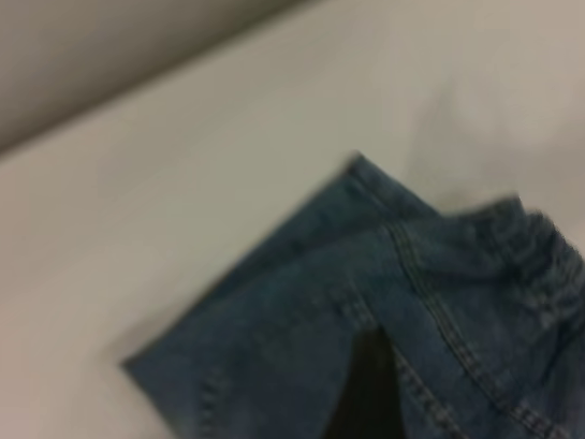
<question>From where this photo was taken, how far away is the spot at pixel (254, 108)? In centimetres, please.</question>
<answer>The camera is 47.5 centimetres from the spot at pixel (254, 108).</answer>
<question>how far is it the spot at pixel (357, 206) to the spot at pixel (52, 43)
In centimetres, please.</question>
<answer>The distance is about 24.5 centimetres.</answer>
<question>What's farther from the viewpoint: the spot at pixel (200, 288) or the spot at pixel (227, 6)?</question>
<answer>The spot at pixel (227, 6) is further away.</answer>
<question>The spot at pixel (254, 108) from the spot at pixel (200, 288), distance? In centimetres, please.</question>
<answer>Approximately 14.2 centimetres.</answer>
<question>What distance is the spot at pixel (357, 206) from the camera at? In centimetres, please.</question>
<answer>About 45.1 centimetres.</answer>
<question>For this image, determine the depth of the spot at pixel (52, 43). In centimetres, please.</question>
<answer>47.6 centimetres.</answer>
